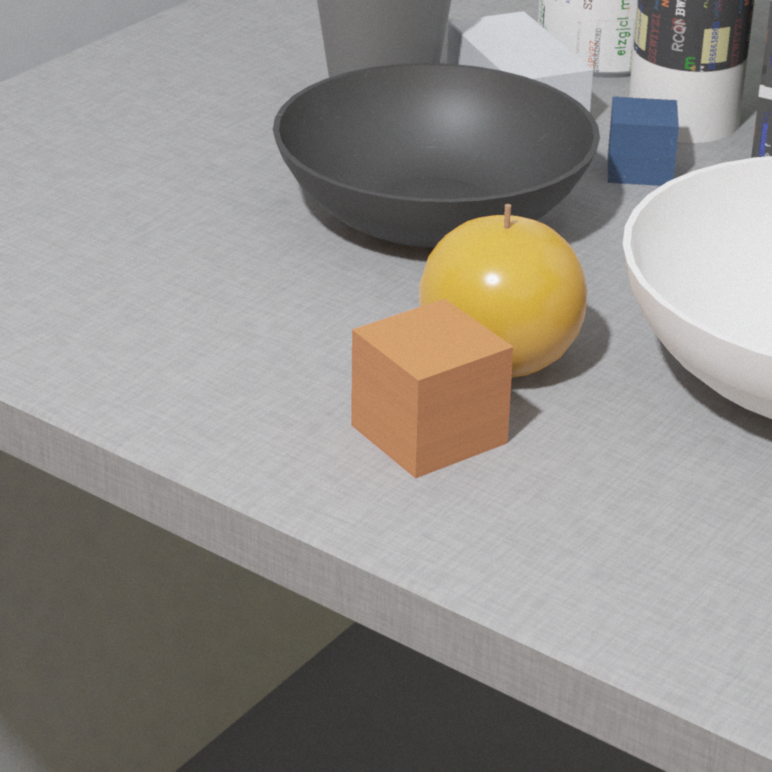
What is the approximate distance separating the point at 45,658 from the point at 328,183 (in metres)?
0.70

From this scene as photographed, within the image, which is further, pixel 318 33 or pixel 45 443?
pixel 318 33

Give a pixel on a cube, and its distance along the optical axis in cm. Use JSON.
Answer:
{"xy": [642, 140], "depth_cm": 99.7}

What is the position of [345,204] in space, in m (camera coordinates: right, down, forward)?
(-0.018, -0.082, 0.910)

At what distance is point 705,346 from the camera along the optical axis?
776 mm

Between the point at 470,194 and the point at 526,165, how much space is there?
0.03 meters

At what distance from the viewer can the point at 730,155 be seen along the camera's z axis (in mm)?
1040

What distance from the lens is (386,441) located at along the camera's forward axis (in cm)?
79.7

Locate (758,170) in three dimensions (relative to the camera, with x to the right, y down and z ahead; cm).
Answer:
(16.8, -9.7, 90.1)

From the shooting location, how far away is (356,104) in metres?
1.01

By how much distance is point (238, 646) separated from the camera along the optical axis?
1.72 meters

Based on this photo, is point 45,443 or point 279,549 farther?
point 45,443

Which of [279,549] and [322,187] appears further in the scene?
[322,187]

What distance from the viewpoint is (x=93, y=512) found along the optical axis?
4.868 feet

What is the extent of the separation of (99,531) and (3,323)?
63.2 cm

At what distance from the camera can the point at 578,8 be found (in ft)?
3.62

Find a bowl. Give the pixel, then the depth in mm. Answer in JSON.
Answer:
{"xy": [433, 147], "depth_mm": 1016}

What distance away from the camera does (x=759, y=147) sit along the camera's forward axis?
1.02 meters

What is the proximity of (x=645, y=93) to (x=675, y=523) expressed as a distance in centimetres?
35.5
